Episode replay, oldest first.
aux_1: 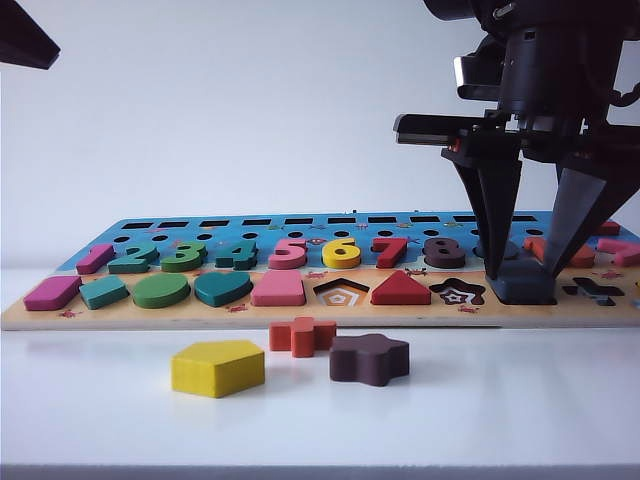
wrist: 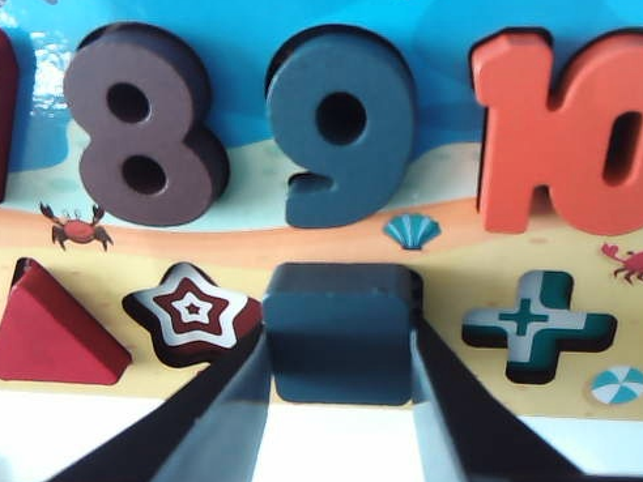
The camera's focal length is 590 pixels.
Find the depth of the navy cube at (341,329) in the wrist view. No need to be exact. 12cm.
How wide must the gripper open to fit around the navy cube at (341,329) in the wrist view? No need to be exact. 3cm.
